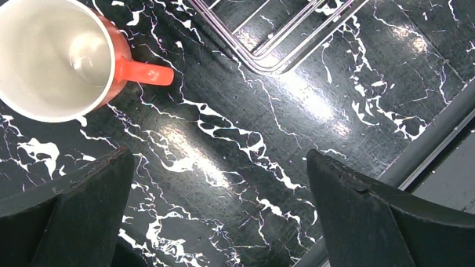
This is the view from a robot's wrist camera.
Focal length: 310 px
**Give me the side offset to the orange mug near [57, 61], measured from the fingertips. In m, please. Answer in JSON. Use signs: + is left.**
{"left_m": 0.148}

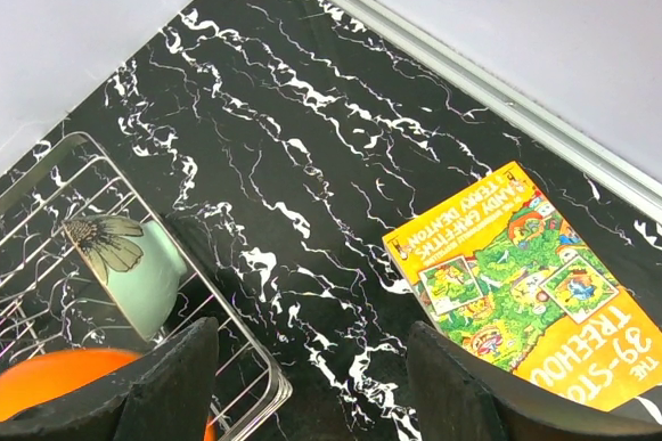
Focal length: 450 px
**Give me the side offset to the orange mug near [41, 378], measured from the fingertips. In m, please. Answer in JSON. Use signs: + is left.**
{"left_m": 0.110}

